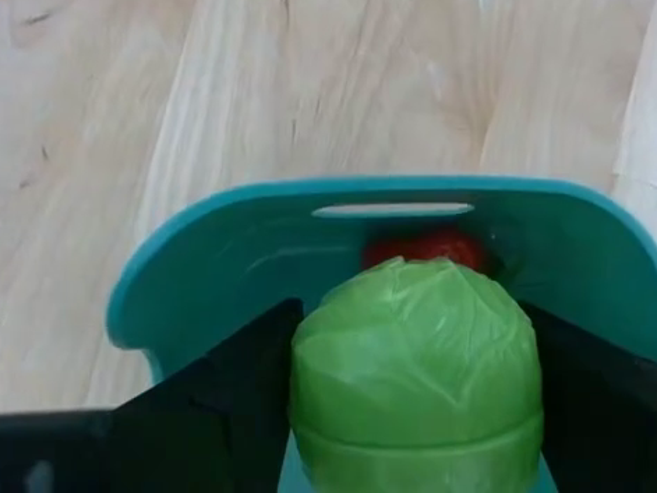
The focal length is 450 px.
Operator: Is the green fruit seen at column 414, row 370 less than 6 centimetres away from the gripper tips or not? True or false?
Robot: true
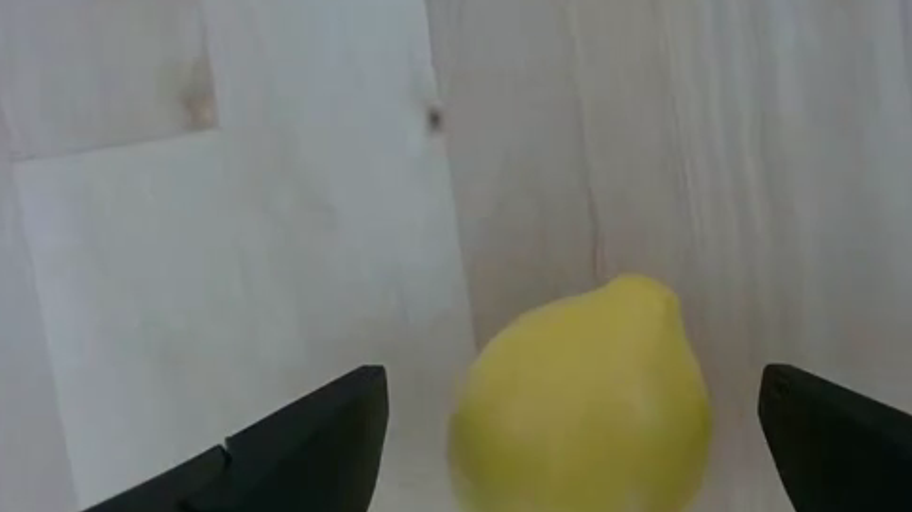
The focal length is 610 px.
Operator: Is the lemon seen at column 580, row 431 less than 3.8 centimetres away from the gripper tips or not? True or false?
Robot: true
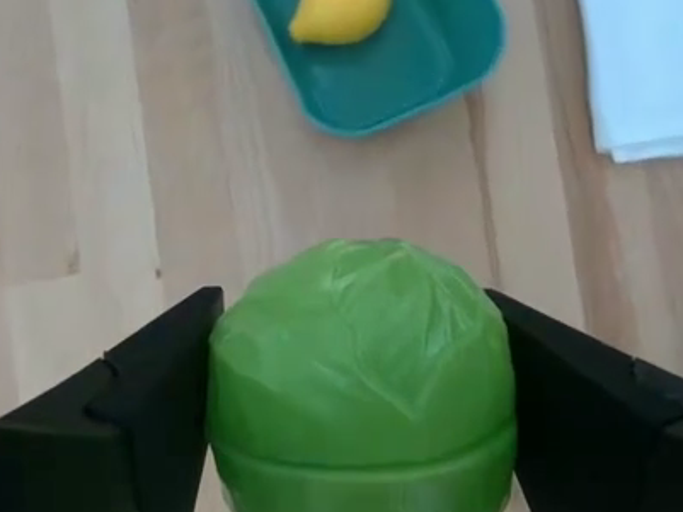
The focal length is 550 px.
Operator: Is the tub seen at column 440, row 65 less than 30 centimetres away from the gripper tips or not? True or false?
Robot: true
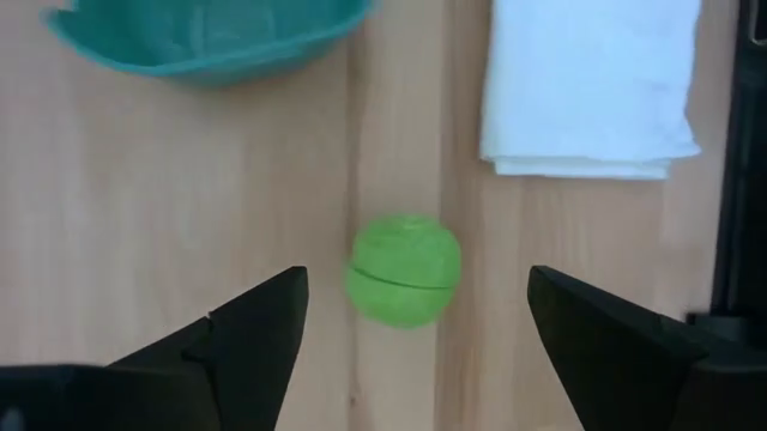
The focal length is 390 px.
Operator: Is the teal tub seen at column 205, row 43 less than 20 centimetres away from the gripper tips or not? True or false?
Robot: true
